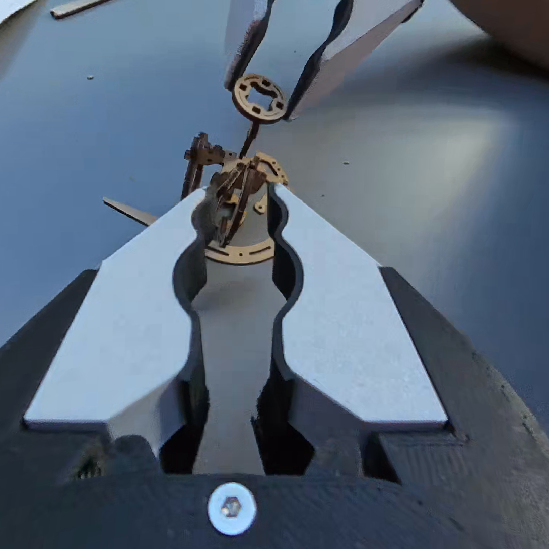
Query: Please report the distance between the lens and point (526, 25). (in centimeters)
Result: 29.4 cm
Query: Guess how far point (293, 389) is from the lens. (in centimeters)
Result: 7.3 cm
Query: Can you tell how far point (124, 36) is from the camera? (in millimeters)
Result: 239 mm
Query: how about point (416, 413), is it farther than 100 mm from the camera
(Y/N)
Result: N
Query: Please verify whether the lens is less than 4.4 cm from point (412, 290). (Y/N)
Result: N
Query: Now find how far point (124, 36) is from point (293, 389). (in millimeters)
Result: 261 mm
